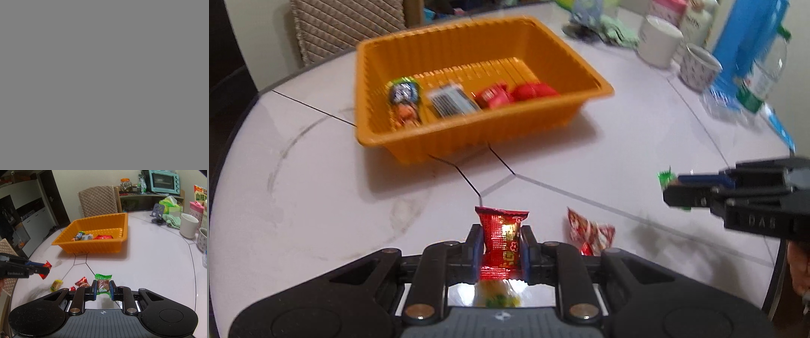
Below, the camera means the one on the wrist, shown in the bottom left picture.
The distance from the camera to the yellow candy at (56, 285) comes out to 25.7cm.
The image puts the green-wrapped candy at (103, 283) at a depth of 13.7cm.
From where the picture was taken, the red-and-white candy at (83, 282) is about 24.2cm away.
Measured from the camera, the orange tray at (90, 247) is 31.8cm away.
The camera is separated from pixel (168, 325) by 3.6cm.
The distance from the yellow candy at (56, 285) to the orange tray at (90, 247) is 16.3cm.
